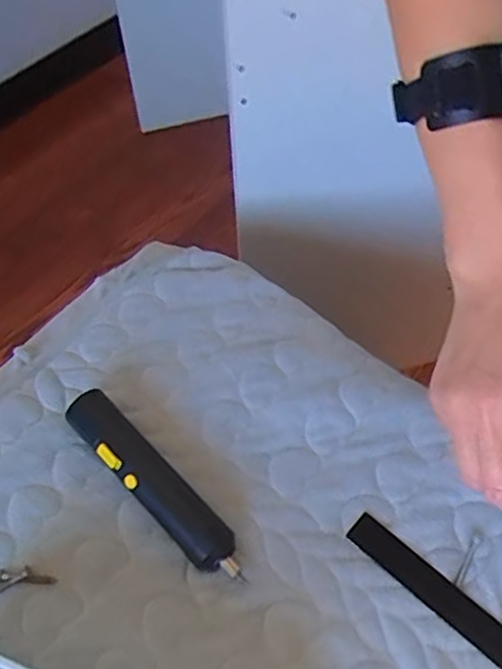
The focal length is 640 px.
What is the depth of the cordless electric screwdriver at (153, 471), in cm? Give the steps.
Edge pixels: (77, 397), (242, 577)
Actual size parallel to the image plane: about 18.2 cm
Size in pixels = sqrt((242 - 77)^2 + (577 - 397)^2) = 244 px
Depth = focal length * actual size / size in pixels = 640 * 18.2 / 244 = 47.7 cm
